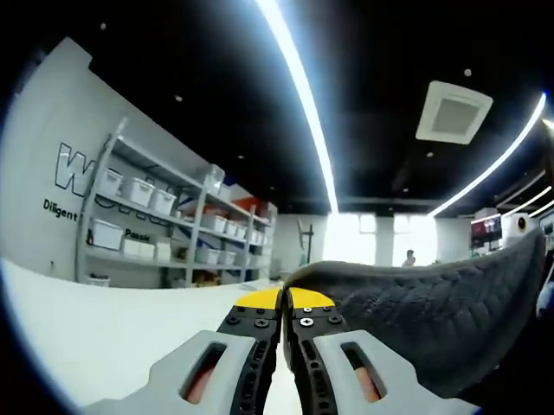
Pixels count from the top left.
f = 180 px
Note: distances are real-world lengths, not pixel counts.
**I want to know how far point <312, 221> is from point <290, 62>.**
5437 mm

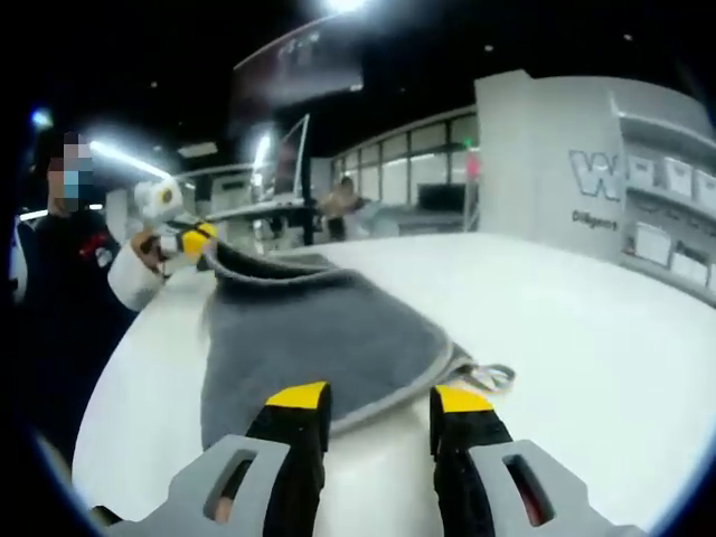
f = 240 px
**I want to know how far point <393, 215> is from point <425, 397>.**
2231 mm

